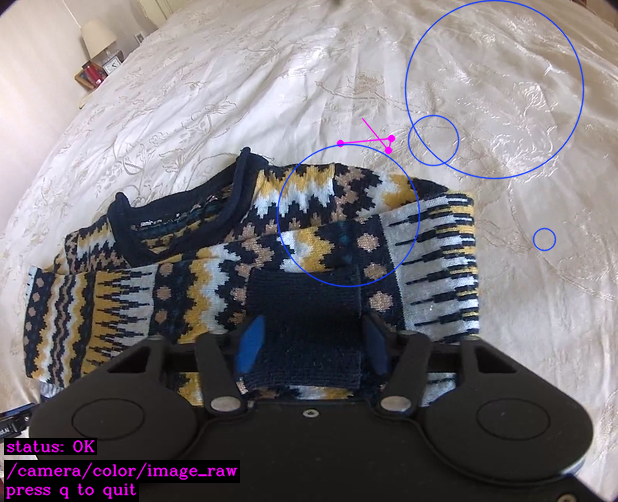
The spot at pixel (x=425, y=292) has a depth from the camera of 6in.
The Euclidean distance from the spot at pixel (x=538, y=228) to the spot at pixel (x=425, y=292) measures 3in.
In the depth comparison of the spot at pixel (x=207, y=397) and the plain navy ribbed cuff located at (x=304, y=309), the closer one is the spot at pixel (x=207, y=397).
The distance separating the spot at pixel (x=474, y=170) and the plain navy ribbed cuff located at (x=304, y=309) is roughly 6in.
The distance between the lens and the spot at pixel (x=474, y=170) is 7in.
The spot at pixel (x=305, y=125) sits 9in from the camera.
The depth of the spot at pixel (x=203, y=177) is 10in.
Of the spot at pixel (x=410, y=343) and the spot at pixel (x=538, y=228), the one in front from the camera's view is the spot at pixel (x=410, y=343).
